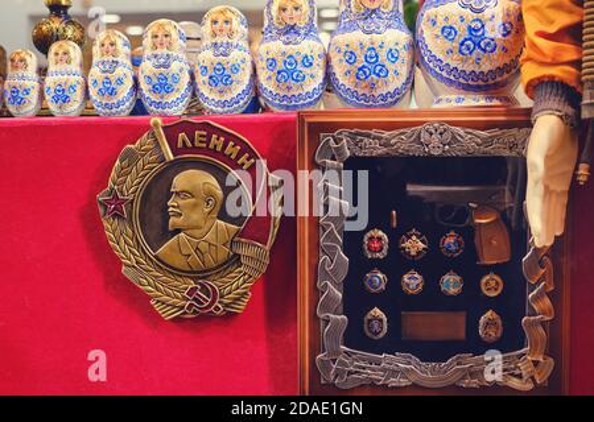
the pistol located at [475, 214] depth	1.61 meters
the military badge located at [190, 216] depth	1.68 meters
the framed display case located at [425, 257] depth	1.62 meters
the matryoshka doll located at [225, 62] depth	1.72 meters
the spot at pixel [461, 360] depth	1.62 meters
